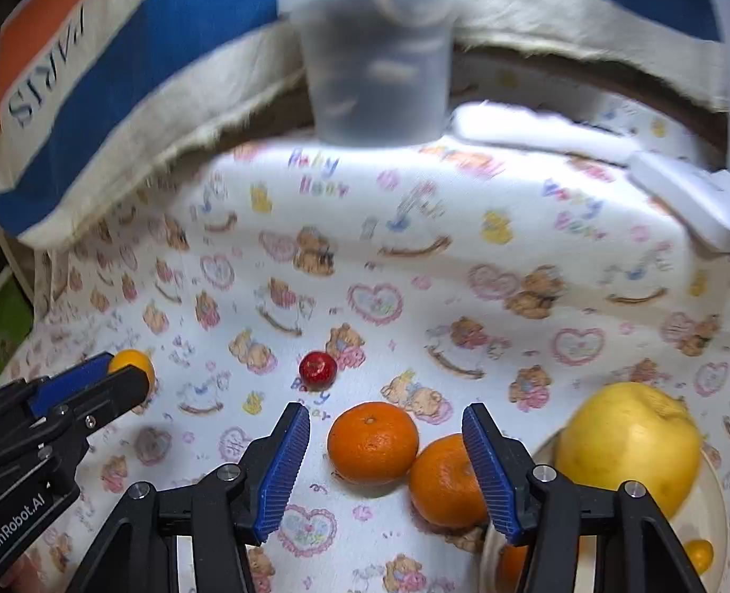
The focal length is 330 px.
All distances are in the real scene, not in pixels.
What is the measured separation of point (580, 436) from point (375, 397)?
13.4 centimetres

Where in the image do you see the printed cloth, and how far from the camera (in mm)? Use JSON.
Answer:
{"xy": [490, 243], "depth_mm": 154}

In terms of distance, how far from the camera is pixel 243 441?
0.191 meters

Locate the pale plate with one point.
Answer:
[701,508]

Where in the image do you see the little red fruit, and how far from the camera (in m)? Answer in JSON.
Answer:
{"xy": [318, 368], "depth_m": 0.213}

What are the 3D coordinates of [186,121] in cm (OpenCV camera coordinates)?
(-10.6, -10.5, 15.0)

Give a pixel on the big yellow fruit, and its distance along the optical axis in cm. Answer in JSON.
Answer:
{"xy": [630, 444], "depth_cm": 9.0}

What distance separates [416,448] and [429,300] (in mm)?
86

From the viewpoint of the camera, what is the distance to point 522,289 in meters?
0.164

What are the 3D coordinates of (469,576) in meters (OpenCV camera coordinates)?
(0.053, 0.147, 0.118)

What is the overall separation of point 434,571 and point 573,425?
4.19 inches

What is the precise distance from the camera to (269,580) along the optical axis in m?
0.122

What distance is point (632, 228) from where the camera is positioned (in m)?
0.120

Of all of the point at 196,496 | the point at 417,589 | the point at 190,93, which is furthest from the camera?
the point at 190,93

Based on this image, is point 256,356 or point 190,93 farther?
point 256,356

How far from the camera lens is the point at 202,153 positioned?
0.601 ft

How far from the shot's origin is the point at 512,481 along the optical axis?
64 mm

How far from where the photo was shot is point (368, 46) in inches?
4.84

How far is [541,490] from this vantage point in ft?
0.190

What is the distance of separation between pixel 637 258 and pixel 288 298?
0.736 feet

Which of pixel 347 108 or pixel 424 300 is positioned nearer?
pixel 347 108
